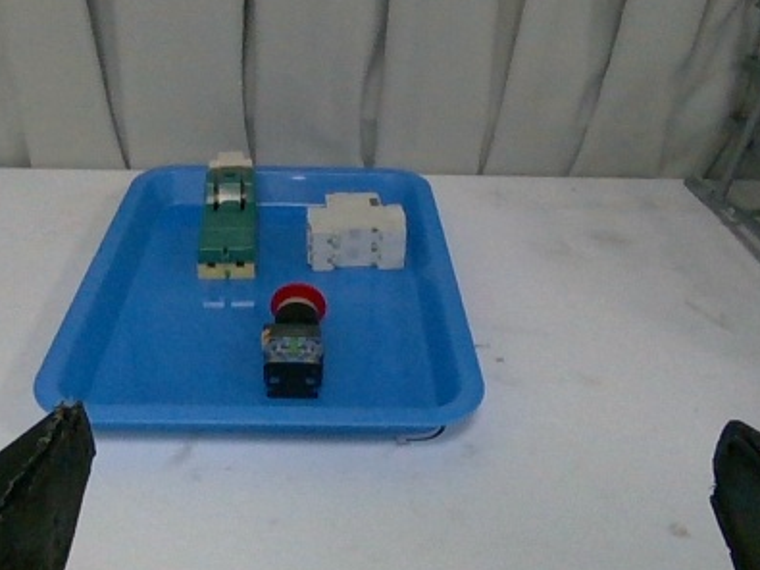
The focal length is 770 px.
Input: How far forward is the button at [289, 345], measured from the fingertips along where the gripper points? (in centimeters)
Output: About 31.1 centimetres along the axis.
Input: Is the button at [289, 345] leftward or rightward of the gripper?
Output: Left, as far as I can tell.
